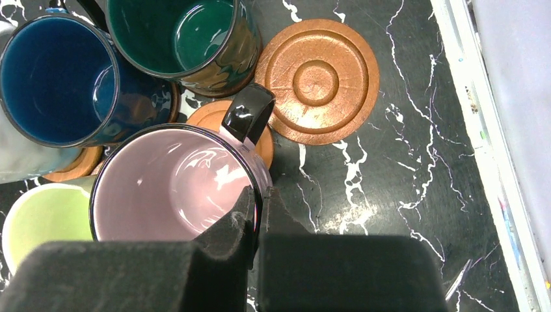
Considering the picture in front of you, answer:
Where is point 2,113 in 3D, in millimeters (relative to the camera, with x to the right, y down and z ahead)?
(-191, -29, 196)

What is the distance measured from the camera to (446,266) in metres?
0.258

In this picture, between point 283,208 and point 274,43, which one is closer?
point 283,208

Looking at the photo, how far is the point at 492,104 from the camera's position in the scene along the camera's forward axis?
0.852ft

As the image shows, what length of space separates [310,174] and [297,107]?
0.064m

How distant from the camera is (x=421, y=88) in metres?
0.249

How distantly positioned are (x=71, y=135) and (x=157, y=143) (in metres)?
0.118

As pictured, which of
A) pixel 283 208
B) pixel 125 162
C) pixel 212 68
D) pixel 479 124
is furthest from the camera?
pixel 479 124

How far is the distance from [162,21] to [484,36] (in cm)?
29.1

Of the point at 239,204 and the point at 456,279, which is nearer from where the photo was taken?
the point at 239,204

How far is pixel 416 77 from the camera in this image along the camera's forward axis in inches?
9.81

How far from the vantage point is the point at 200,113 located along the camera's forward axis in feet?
0.876

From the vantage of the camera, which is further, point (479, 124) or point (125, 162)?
point (479, 124)

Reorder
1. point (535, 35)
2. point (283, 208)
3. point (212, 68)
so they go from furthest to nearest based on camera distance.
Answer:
point (535, 35) → point (212, 68) → point (283, 208)

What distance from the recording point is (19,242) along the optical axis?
19.9cm

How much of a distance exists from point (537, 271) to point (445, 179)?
12.4 centimetres

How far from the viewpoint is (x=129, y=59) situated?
7.08 inches

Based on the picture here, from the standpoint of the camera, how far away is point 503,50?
25.1 centimetres

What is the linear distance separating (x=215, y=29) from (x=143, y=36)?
2.80 inches

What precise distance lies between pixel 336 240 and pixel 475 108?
0.293m

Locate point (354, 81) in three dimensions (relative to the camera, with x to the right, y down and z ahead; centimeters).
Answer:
(6.9, -6.5, 24.6)

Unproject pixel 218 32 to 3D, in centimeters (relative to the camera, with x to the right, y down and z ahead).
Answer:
(-5.3, -11.3, 26.0)

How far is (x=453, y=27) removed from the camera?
0.812 feet
